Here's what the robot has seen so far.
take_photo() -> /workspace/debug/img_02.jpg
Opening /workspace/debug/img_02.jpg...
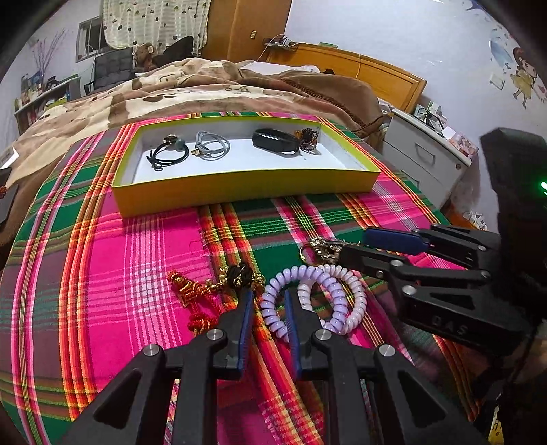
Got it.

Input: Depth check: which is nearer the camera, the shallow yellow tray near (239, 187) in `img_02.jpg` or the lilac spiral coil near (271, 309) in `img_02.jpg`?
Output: I'd say the lilac spiral coil.
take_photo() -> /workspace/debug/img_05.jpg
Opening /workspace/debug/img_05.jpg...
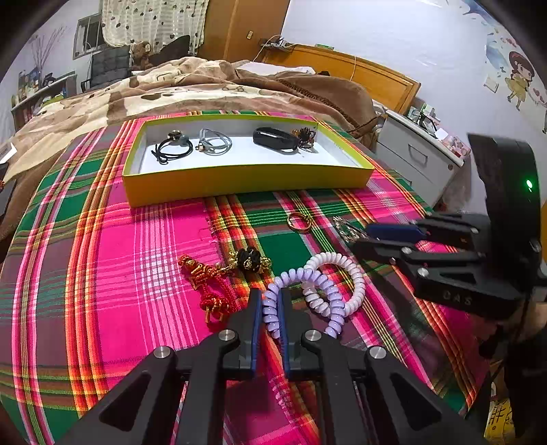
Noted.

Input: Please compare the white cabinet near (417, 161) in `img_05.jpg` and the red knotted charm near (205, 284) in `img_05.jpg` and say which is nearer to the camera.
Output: The red knotted charm sits closer.
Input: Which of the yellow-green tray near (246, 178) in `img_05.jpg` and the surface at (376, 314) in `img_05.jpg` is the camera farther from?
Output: The yellow-green tray near (246, 178) in `img_05.jpg` is deeper.
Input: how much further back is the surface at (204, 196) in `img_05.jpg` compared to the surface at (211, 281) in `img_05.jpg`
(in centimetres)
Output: Approximately 4.8cm.
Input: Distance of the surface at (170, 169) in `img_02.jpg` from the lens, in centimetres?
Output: Looks like 20.4cm.
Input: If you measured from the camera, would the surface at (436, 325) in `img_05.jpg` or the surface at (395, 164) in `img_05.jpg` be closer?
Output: The surface at (436, 325) in `img_05.jpg` is in front.
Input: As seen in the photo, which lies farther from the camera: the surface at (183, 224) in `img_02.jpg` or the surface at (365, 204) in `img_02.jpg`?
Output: I think the surface at (365, 204) in `img_02.jpg`.
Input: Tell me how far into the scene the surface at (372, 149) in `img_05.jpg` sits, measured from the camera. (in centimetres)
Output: I'd estimate 83.5cm.
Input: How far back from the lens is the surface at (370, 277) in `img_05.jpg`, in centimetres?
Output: It's about 16.4cm away.
